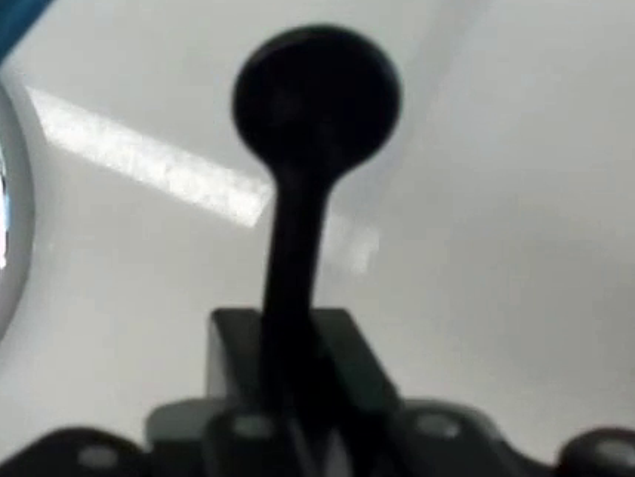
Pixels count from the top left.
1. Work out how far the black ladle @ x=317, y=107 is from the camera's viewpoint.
~145 mm
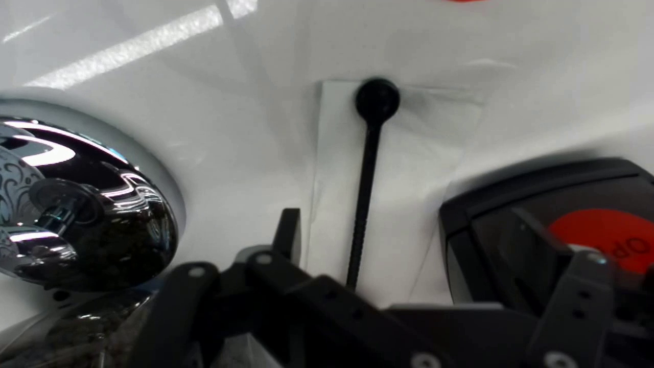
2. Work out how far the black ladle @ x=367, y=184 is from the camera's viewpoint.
~209 mm
